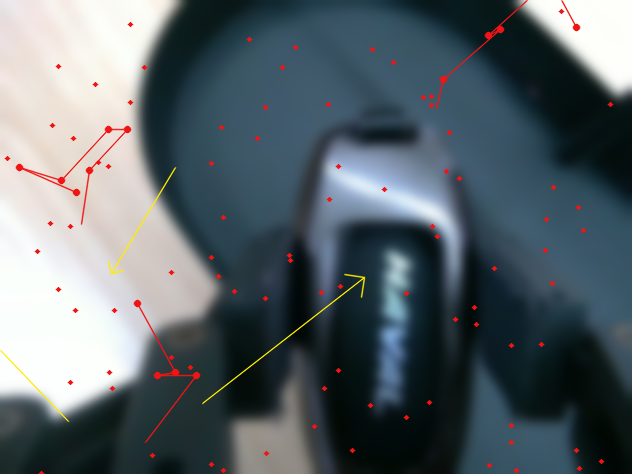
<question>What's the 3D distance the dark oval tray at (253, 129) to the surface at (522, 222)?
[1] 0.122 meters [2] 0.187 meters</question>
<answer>1</answer>
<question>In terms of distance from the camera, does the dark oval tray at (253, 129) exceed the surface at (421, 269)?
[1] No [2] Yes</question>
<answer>2</answer>
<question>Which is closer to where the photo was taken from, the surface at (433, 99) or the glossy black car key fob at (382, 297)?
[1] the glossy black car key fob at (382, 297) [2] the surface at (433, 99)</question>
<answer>1</answer>
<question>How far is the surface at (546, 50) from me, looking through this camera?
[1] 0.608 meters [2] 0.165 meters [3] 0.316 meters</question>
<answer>2</answer>
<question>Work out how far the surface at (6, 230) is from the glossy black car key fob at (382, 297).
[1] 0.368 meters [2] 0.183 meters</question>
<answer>2</answer>
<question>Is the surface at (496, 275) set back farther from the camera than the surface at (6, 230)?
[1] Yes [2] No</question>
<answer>2</answer>
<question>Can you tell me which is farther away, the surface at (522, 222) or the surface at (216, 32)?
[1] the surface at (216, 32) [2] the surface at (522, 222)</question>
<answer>1</answer>
